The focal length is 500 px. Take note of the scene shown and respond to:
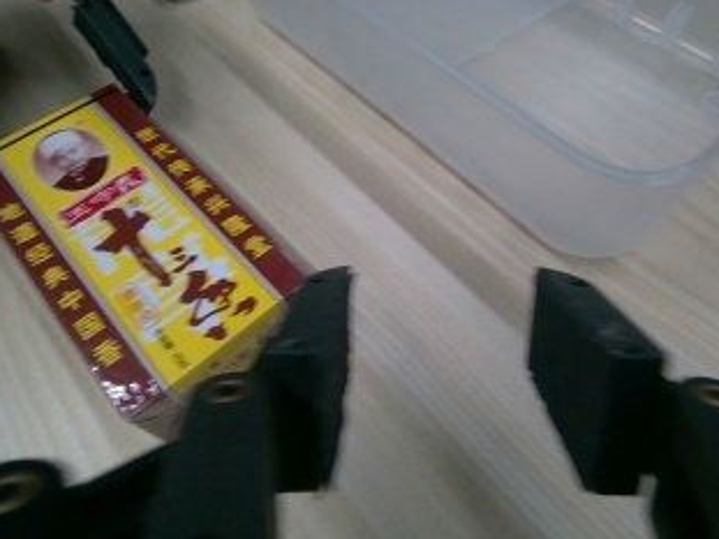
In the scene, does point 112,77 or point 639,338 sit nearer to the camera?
point 639,338

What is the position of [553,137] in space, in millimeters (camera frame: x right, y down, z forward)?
(50, -34, 125)

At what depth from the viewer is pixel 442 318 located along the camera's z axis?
0.158 meters

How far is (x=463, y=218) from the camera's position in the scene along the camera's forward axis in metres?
0.178

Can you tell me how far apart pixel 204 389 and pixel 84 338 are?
0.277 ft

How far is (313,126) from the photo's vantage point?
208 millimetres

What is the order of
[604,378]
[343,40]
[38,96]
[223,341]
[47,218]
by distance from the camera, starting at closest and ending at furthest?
[604,378], [223,341], [47,218], [343,40], [38,96]

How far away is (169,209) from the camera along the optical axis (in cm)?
15.7

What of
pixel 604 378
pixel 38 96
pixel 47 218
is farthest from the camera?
pixel 38 96

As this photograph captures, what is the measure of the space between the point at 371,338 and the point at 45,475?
0.106m

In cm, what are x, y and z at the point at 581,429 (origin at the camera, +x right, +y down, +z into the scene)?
(3.5, 2.5, 7.6)

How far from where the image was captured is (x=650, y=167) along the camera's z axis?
0.183 metres

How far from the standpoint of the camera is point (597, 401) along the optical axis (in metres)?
0.071

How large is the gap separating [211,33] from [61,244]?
14.4 cm

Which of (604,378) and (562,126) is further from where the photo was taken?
(562,126)

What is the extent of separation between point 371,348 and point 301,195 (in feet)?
0.219

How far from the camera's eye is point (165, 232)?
15.2 cm

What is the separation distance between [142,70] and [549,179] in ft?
0.499

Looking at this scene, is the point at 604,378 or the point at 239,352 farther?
the point at 239,352

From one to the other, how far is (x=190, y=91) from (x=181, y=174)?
0.079m

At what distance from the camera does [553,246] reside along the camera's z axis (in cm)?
16.0

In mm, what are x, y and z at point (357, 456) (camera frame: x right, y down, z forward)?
(0, 51, 138)

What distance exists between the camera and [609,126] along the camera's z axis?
0.196 m
